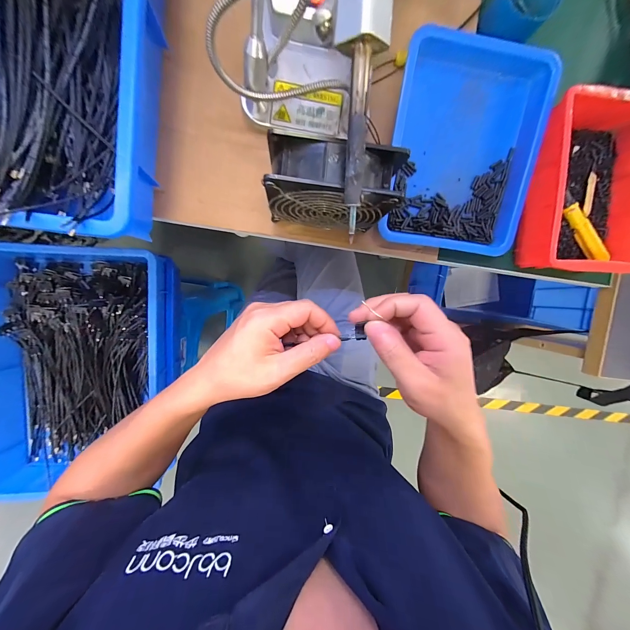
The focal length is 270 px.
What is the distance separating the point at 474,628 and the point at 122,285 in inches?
24.32

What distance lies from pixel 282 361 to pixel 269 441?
0.457 feet

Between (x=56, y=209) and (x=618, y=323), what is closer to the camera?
(x=56, y=209)

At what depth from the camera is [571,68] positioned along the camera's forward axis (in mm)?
358

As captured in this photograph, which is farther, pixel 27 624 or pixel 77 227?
pixel 77 227

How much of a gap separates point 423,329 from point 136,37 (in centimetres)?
35.8

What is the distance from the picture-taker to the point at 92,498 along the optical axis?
262mm

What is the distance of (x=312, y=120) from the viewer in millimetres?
308

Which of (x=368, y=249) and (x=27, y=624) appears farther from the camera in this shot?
(x=368, y=249)

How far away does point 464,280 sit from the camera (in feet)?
3.239

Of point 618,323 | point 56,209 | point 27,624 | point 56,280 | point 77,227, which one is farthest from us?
point 56,280

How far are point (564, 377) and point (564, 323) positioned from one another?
20.02 inches

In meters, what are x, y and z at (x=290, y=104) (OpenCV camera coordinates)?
(-0.027, -0.238, 0.301)

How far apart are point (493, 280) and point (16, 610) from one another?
1255mm

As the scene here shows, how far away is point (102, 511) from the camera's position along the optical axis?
0.242 m

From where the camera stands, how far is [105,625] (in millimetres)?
160

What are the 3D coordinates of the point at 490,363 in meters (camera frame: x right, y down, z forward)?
(0.406, 0.112, 0.617)

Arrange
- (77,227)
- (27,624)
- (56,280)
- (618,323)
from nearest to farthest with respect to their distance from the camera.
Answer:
(27,624) < (77,227) < (618,323) < (56,280)

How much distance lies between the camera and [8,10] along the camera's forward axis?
0.228 meters

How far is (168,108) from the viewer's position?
0.303 meters

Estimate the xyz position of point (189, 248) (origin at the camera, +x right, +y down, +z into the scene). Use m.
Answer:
(-0.501, -0.265, 1.062)

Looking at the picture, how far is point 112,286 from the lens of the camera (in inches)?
19.09

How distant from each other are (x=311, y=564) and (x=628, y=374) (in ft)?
1.672
